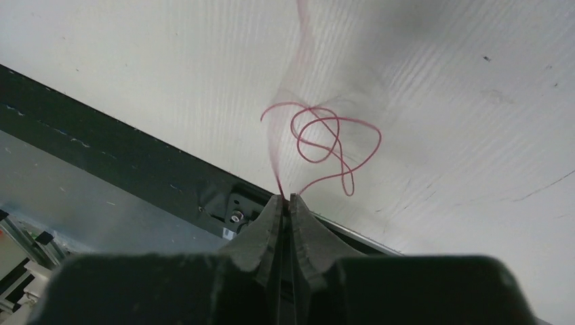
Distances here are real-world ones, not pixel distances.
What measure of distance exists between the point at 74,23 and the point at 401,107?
0.858ft

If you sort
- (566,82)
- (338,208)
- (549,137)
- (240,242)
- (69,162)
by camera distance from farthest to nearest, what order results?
(69,162) > (338,208) > (549,137) > (566,82) > (240,242)

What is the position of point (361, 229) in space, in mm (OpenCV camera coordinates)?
(77, 67, 292)

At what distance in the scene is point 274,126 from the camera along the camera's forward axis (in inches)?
9.44

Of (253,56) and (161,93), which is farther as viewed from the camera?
(161,93)

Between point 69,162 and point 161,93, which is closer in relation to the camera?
point 161,93

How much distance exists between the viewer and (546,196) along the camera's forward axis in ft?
0.666

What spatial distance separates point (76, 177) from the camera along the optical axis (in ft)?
1.400

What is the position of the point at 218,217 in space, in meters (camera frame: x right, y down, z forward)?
(-0.083, 0.068, 0.363)

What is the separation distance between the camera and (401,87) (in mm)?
185

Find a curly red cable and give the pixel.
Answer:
[332,145]

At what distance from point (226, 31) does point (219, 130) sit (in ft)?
0.297

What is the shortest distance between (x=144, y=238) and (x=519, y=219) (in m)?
0.506

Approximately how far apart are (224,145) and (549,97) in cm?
23.5

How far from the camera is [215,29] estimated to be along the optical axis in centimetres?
20.0

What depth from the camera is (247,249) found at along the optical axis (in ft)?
0.259

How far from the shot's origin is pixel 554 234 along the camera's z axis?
22.2 cm

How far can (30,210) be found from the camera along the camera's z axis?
60.8cm
